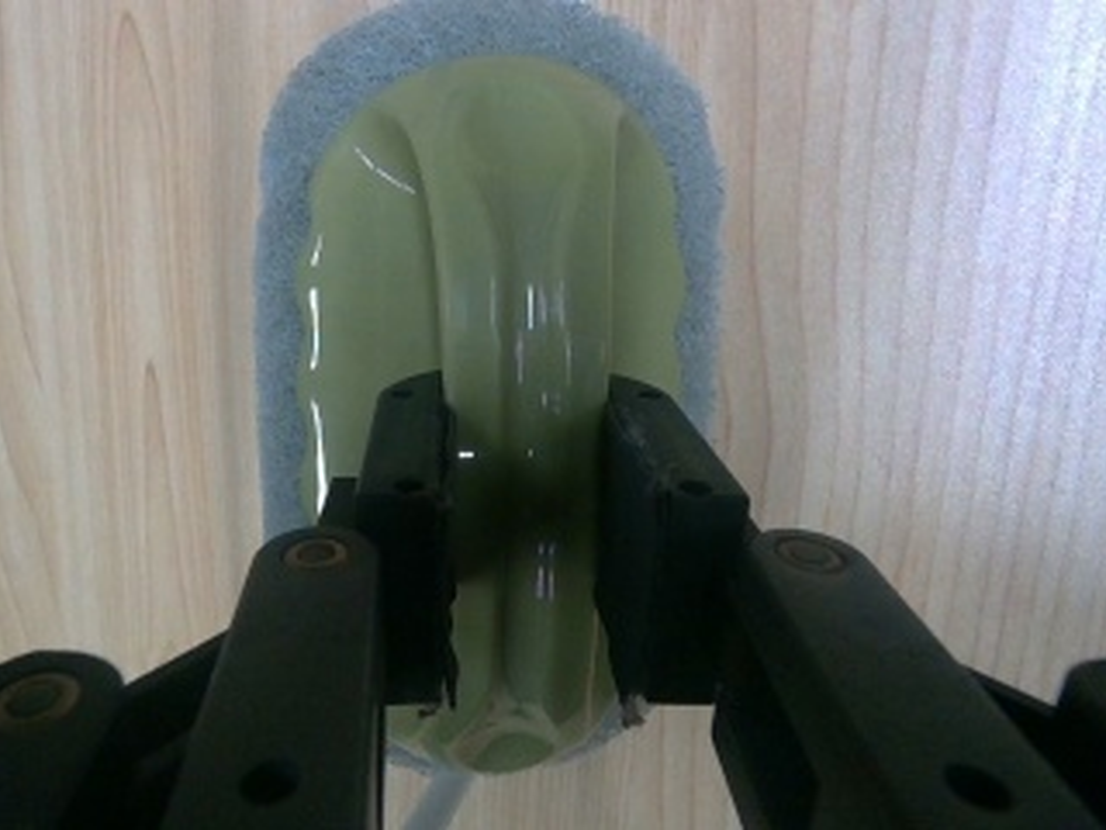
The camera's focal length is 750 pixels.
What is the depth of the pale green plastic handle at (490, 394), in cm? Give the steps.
Physical span ≈ 9.7 cm
Edges: (490, 60), (490, 769)
Span in pixels = 769 − 60 = 709 px
Distance = focal length × physical span ÷ span in pixels = 750 × 9.7 ÷ 709 = 10.3 cm
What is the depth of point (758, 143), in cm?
15.8
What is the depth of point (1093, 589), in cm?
15.1
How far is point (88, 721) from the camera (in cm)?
5.6
